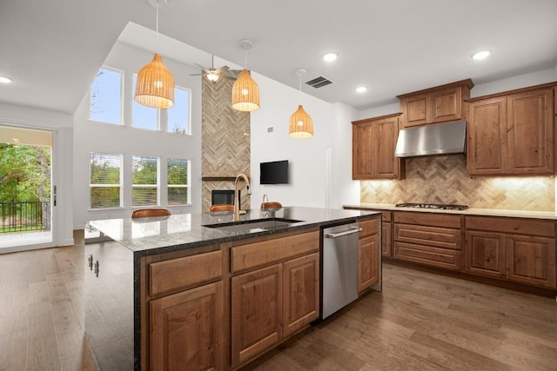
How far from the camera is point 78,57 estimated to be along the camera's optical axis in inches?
115

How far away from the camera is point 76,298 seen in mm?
2834

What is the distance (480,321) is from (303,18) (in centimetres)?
311

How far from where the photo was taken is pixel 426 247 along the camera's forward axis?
376cm

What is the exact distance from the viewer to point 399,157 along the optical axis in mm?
4414

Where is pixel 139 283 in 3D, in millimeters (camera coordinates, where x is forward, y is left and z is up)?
(1219, 631, -447)

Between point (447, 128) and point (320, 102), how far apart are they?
2.30m

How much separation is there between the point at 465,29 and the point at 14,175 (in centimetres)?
808

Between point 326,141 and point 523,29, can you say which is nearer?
point 523,29

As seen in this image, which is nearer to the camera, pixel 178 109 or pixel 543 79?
pixel 543 79

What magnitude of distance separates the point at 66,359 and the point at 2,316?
1189 millimetres

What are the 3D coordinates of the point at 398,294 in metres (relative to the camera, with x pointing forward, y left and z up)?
(3.00, -1.34, -1.22)

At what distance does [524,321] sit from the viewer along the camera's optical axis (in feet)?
7.91

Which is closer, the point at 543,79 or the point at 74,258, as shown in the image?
the point at 543,79

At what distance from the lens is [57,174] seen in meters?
5.08

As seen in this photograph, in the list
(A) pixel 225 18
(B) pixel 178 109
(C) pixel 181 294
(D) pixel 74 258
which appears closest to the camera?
(C) pixel 181 294

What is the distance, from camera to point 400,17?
2.34 metres

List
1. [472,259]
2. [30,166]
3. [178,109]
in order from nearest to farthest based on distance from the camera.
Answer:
[472,259] → [30,166] → [178,109]

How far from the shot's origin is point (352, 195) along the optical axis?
16.5 ft

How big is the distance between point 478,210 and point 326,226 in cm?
265

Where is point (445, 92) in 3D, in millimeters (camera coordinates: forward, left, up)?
(3906, -2427, 1356)

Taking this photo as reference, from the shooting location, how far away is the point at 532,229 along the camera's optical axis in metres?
3.03

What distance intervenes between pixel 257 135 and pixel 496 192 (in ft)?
17.3
